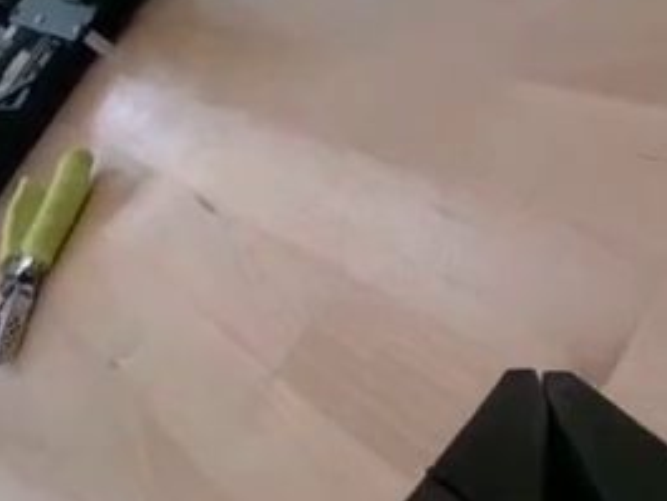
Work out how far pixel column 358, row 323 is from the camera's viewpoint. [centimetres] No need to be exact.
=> ~30 centimetres
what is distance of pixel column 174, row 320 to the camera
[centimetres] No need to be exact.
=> ~39 centimetres
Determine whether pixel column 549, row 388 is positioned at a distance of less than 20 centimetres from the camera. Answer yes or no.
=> yes
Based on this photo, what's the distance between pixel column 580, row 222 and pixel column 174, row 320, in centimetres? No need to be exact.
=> ~21 centimetres
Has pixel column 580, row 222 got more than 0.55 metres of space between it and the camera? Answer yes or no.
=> no
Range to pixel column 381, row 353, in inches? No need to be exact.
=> ~11 inches
